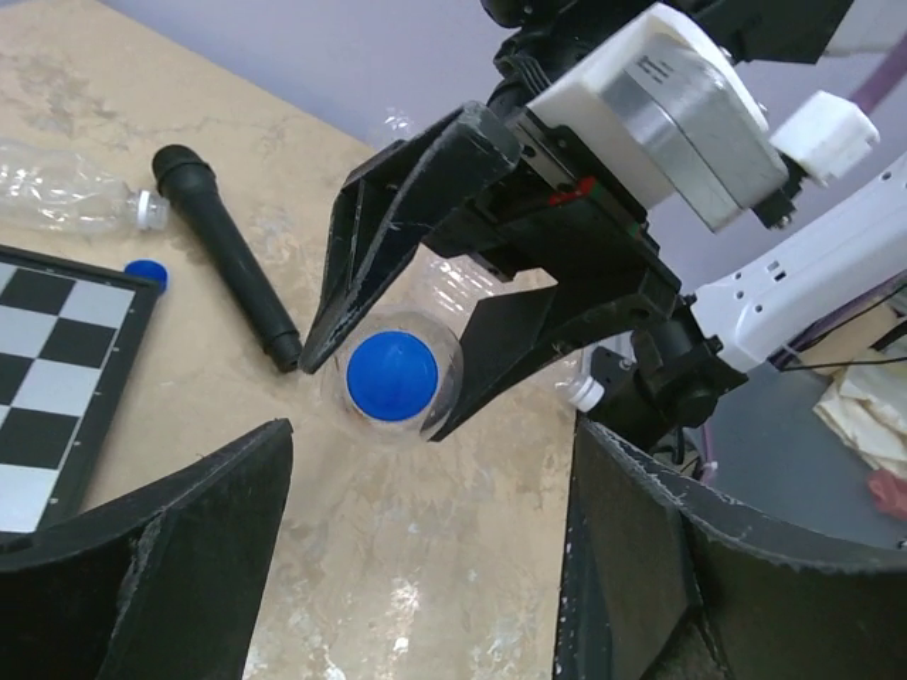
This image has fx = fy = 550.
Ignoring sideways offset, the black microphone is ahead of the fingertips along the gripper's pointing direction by 33.4 centimeters.
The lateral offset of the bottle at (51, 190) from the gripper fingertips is 29.9 centimeters to the left.
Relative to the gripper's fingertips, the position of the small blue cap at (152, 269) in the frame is higher.
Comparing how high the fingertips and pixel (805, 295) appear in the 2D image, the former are lower.
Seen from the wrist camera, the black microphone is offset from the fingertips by 22.3 centimeters to the left.
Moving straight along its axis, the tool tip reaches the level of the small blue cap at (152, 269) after 24.6 centimeters.
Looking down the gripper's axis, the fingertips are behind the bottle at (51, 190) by 28.1 centimeters.
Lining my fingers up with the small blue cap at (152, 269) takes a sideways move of 22.9 centimeters to the left.
